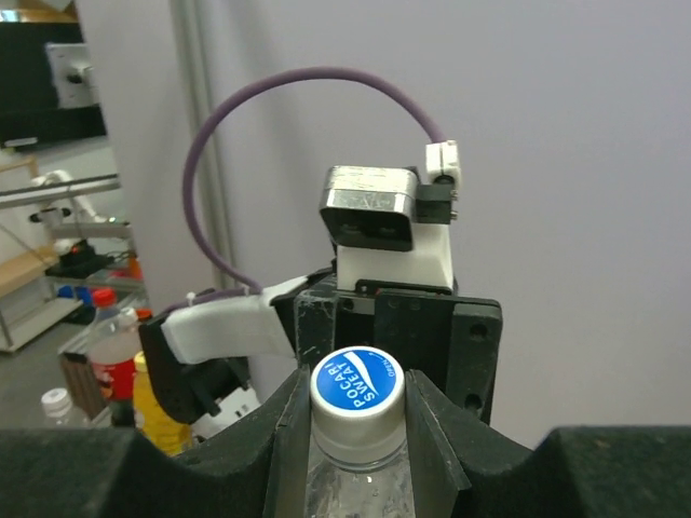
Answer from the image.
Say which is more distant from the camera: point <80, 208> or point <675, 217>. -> Given point <80, 208> and point <675, 217>, the farther one from the lens is point <80, 208>.
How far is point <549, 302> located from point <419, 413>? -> Point <549, 302> and point <419, 413> sit about 61.0 centimeters from each other.
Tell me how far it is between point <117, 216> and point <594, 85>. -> The estimated distance from point <594, 85> to point <117, 216> is 103.9 centimeters.
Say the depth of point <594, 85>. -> The depth of point <594, 85> is 53.0 centimeters.
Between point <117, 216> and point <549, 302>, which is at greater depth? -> Checking point <117, 216> against point <549, 302>, the farther from the camera turns out to be point <117, 216>.
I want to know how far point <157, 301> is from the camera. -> Point <157, 301> sits 100.1 centimeters from the camera.
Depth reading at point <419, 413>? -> The scene depth at point <419, 413> is 10.1 centimeters.
